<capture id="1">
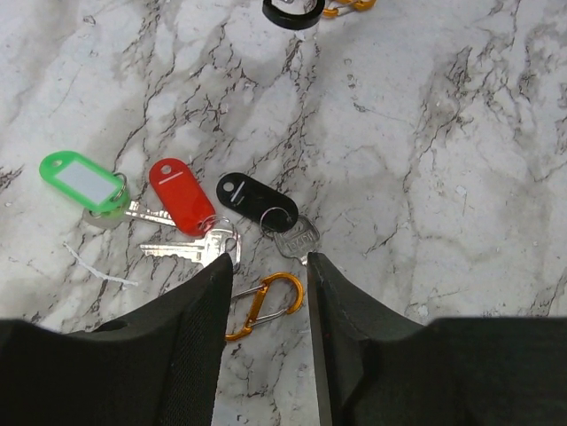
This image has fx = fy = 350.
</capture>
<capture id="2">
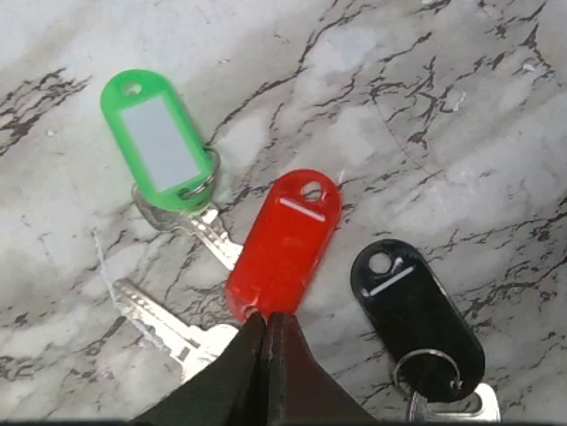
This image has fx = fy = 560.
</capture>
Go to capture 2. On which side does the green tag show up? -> left
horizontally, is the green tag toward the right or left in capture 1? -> left
